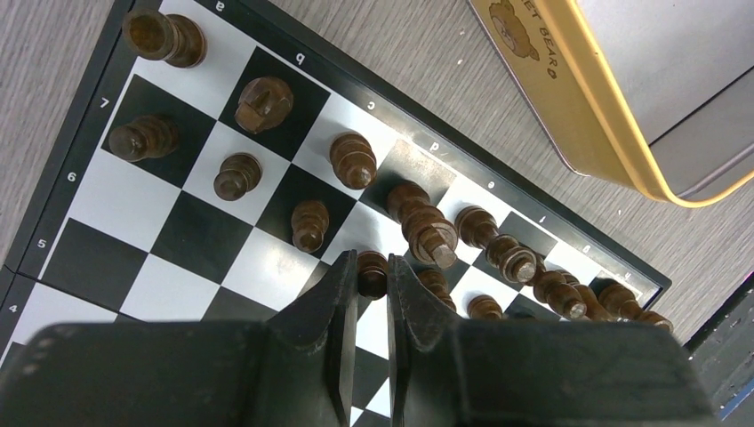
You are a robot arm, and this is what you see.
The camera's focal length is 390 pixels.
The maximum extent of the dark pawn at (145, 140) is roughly 2.4 centimetres.
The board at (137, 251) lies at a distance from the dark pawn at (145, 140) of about 5.7 centimetres.
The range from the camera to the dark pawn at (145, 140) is 12.5 centimetres.
